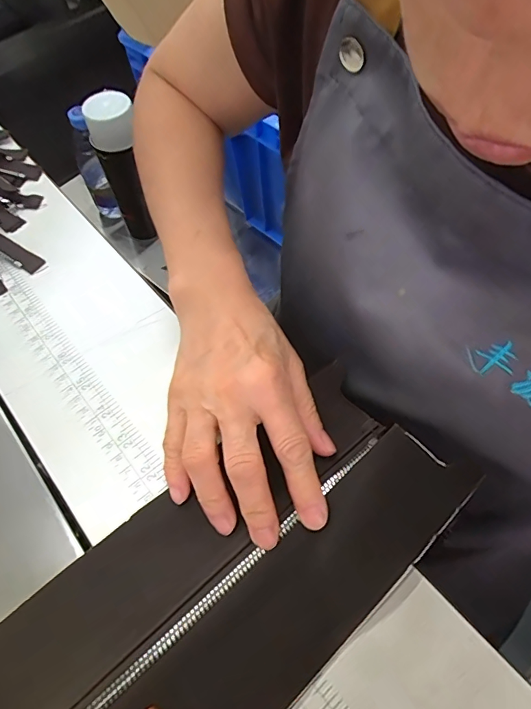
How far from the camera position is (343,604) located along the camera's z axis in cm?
21.6

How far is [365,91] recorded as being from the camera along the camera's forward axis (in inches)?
8.52

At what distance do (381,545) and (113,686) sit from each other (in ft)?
0.46

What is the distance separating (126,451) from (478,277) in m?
0.21

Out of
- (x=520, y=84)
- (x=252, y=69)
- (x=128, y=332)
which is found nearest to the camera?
(x=520, y=84)

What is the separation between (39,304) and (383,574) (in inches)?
11.02

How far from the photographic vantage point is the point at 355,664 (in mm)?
206

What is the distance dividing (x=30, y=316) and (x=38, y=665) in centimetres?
21.1

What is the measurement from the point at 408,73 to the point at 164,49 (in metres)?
0.22

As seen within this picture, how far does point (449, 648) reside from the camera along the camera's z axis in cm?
20.7

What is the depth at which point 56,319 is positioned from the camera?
12.26 inches

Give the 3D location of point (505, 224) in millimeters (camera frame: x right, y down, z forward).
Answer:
(91, -49, 170)

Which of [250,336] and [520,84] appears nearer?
[520,84]

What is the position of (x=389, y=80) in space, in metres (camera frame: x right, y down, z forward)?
(0.055, -0.122, 0.200)

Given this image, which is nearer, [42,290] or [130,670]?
[130,670]

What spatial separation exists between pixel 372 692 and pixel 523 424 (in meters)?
0.14

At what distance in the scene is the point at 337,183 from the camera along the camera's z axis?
0.771 feet

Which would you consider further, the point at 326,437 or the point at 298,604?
the point at 326,437

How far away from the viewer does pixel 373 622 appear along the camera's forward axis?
0.21m

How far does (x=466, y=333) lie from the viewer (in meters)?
0.21

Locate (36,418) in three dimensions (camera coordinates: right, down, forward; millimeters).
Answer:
(-142, 40, 277)

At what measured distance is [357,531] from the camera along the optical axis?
230mm

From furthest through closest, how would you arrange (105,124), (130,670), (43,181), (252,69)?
1. (105,124)
2. (43,181)
3. (252,69)
4. (130,670)
